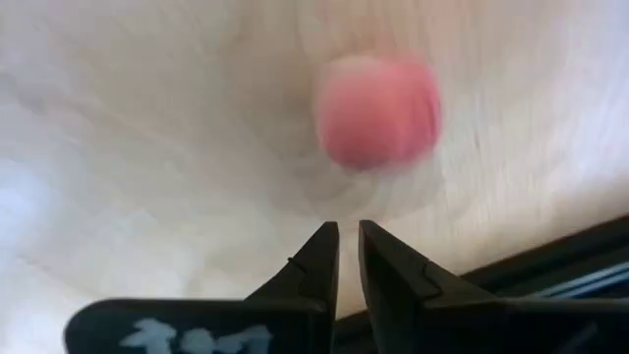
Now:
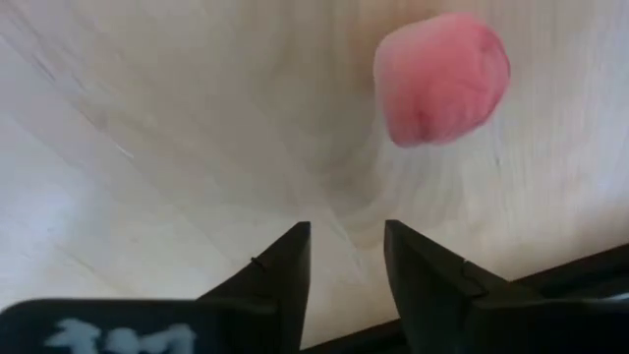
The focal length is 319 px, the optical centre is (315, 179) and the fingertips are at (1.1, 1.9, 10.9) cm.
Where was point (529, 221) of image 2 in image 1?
[508, 204]
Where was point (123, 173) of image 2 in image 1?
[74, 164]
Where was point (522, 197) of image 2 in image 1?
[501, 179]
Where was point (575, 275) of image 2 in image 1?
[551, 257]
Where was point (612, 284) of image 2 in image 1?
[585, 264]
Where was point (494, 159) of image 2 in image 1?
[474, 141]
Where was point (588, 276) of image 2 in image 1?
[563, 257]
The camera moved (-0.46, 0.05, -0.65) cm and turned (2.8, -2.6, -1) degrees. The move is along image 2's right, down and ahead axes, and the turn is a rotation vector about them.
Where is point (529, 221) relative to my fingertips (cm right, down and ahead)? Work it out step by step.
Match in image 1: (508, 204)
Lens distortion: small
With the camera's turn undone = (508, 204) rotated by (-2.8, 2.6, 1) degrees = (529, 224)
Disparity in y = 224 - 221 = 3 px, too small to triangulate
Depth ≈ 15.1 cm
Right of the camera = (x - centre x) · depth / focal length = (529 - 315) · 15.1 / 319 = 10.1 cm
Down from the camera = (y - centre y) · depth / focal length = (221 - 179) · 15.1 / 319 = 2.0 cm
From the fingertips = (right, down, depth) - fingertips = (10.1, 2.0, 15.1) - (1.1, 1.9, 10.9) = (9.0, 0.1, 4.2) cm
Between the fingers? no
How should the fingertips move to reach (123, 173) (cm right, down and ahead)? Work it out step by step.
Match in image 1: (74, 164)
Lens distortion: small
With the camera's turn undone = (74, 164) rotated by (-2.8, 2.6, 1) degrees = (96, 176)
Disparity in x = 96 - 123 = -27 px
Pixels from centre = 96 - 315 = -219 px
Depth = (focal length · move right - pixels from centre · move ahead) / disparity = (319 · (-0.46) - (-219) · (-0.65)) / (-27) = (-146.74 - 142.35) / (-27) = -289.09 / (-27) = 10.7 cm
Right of the camera = (x - centre x) · depth / focal length = (123 - 315) · 10.7 / 319 = -6.4 cm
Down from the camera = (y - centre y) · depth / focal length = (173 - 179) · 10.7 / 319 = -0.2 cm
From the fingertips = (right, down, depth) - fingertips = (-6.4, -0.2, 10.7) - (1.1, 1.9, 10.9) = (-7.5, -2.1, -0.2) cm
Between the fingers? no
